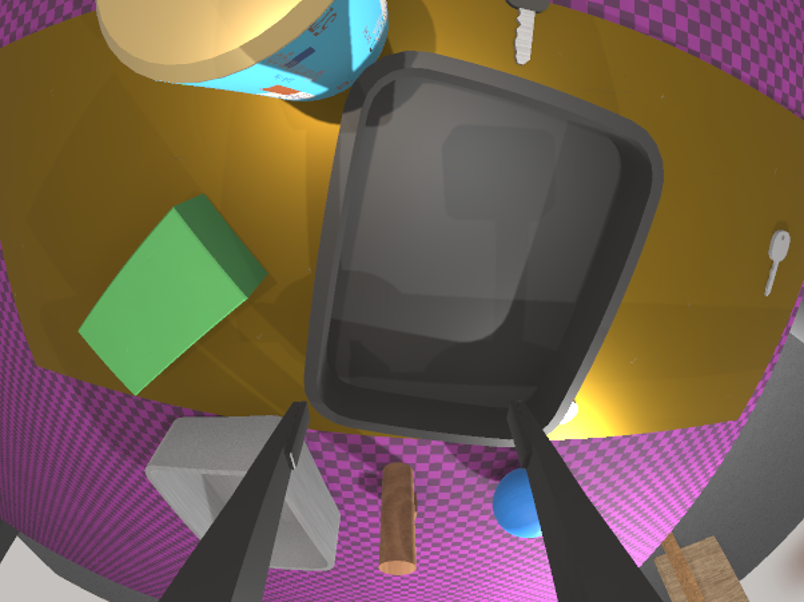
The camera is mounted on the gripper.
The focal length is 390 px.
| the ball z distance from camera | 0.229 meters |
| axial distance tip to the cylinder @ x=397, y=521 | 0.023 meters |
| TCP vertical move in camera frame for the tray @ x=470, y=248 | up |
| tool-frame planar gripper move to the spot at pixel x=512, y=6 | 0.050 meters right and 0.166 meters up |
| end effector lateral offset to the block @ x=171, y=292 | 0.119 meters left |
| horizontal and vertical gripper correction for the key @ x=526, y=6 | 0.057 meters right and 0.167 meters up |
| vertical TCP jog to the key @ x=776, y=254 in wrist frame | 0.044 meters up |
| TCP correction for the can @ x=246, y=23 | 0.033 meters left and 0.129 meters up |
